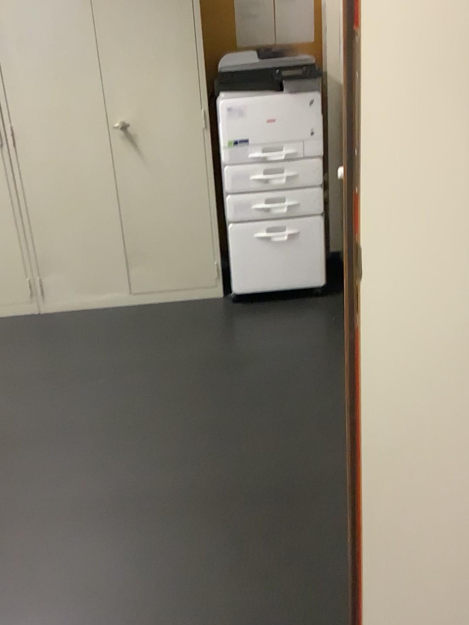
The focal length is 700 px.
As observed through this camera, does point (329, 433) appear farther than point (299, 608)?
Yes

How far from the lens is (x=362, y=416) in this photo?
46.3 inches

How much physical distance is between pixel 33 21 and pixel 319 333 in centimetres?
199

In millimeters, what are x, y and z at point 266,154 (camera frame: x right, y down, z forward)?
(156, -776, 3419)

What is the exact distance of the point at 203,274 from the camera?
380 cm

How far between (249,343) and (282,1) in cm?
187

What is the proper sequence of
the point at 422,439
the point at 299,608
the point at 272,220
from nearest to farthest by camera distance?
1. the point at 422,439
2. the point at 299,608
3. the point at 272,220

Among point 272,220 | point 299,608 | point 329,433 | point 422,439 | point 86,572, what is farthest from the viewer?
point 272,220

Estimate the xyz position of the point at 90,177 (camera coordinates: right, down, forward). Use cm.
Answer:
(-73, -69, 355)

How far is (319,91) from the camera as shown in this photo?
12.4ft

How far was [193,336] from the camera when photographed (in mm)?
3370

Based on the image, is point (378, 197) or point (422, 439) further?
point (422, 439)

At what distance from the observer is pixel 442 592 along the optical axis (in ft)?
4.38

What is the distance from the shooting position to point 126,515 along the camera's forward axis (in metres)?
2.17

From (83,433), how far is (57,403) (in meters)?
0.29

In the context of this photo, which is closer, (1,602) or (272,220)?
(1,602)

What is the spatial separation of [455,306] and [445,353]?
0.26 ft

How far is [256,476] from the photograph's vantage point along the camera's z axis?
2323mm

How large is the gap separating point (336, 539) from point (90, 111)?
2370 millimetres

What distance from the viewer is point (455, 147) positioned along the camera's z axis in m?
1.01

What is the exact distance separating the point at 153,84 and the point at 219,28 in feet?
2.17

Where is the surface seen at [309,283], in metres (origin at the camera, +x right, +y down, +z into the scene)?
(0.40, -0.16, 3.79)

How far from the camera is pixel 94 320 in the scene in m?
3.65
